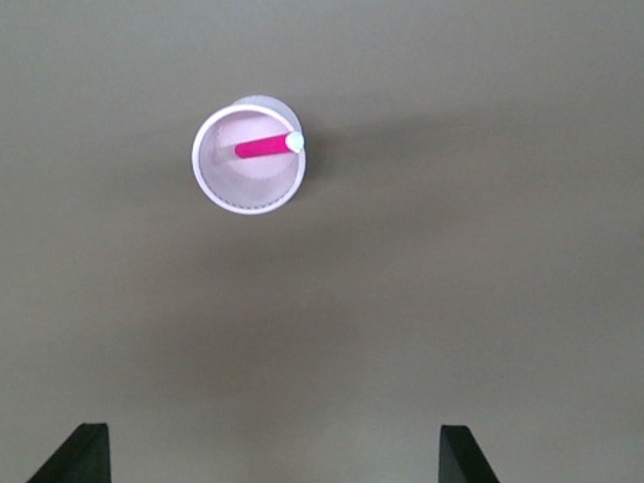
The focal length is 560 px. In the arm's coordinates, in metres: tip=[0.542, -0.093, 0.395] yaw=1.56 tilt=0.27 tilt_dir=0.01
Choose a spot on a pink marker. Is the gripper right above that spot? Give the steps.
Pink marker: pixel (290, 142)
Going straight down, the gripper lands at: (295, 167)
Gap right in the picture ≈ -0.003 m
Gap up in the picture ≈ 0.025 m
Picture right, in the arm's axes = (cos(yaw), sin(yaw)) = (cos(1.56), sin(1.56)) = (0.011, 1.000)
Picture up, in the arm's axes = (-sin(yaw), cos(yaw)) = (-1.000, 0.011)
Move = gap right × picture right + gap up × picture up = -0.003 × (0.011, 1.000) + 0.025 × (-1.000, 0.011) = (-0.025, -0.003) m
New position = tip + move = (0.542, -0.093) + (-0.025, -0.003) = (0.517, -0.096) m
Length of the move = √((-0.025)² + (-0.003)²) = 0.025 m
Lined up (within 0.02 m)? 0.025 ≥ 0.02, so no
